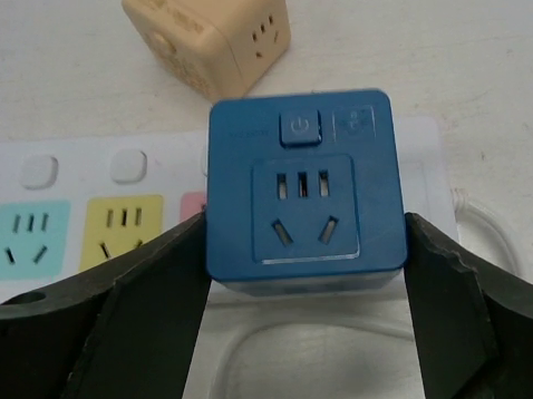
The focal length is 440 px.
Moving the white power strip toward the tan cube plug @ (207,11): is that a move to the left or to the right in this view?
Answer: right
To get the tan cube plug @ (207,11) to the white power strip, which way does it have to go in the frame: down or up?
Answer: down
In the wrist camera's frame, what's the left/right, up/down and forward/back translation from the tan cube plug @ (207,11) to the blue cube plug @ (307,215)?
Answer: 48 mm to the right, then 85 mm down, then 67 mm back
Suppose the blue cube plug @ (307,215) doesn't move. Would the white power strip have to travel farther from the camera or closer to the camera to reach it?
Answer: closer
